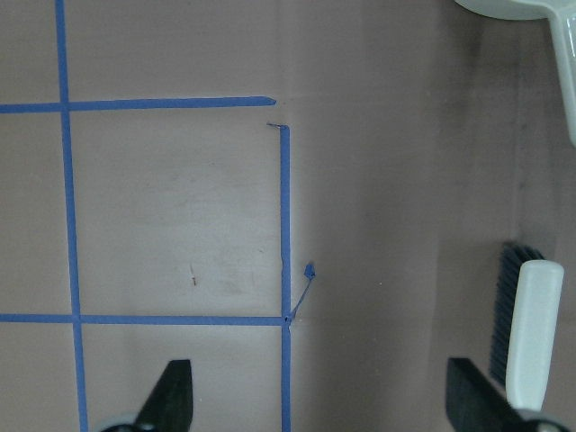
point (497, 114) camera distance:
43 cm
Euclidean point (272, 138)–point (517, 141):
25 cm
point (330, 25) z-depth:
43 cm
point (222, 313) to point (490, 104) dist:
36 cm
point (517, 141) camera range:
43 cm
